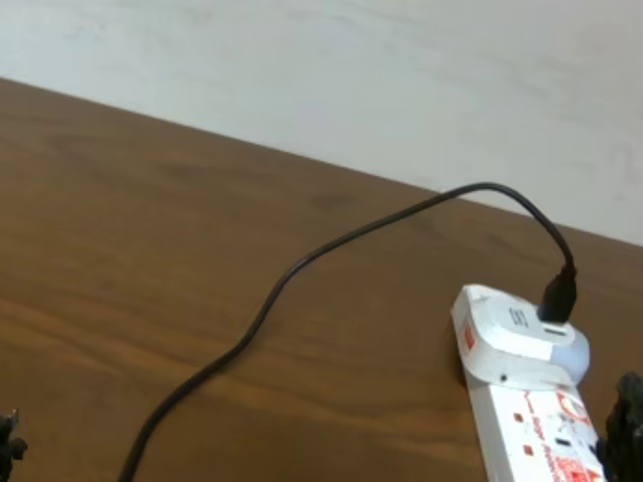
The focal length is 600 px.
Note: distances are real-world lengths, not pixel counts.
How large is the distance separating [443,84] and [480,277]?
7.83 inches

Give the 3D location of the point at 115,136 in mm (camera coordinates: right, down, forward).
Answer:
(-191, -97, 548)

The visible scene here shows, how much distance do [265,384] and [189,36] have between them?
1.226ft

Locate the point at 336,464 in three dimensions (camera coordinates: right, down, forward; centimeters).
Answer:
(0.7, 11.1, 30.0)

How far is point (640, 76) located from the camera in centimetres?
56.5

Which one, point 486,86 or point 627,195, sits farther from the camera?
point 627,195

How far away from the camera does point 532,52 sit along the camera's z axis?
56.0 centimetres

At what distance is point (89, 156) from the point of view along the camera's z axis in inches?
19.87

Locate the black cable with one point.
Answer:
(260, 321)

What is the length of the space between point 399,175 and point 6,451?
1.836ft

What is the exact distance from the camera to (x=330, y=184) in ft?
1.883

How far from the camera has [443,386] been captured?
1.211 feet

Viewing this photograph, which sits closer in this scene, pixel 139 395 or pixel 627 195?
pixel 139 395

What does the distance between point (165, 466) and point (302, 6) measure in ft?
1.394

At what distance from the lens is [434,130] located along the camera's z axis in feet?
1.978

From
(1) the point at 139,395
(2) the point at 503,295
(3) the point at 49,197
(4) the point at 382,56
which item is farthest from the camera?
(4) the point at 382,56

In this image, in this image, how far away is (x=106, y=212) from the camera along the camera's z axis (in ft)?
1.442

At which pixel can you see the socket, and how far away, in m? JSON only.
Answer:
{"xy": [545, 443], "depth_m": 0.311}

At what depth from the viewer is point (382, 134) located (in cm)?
60.8
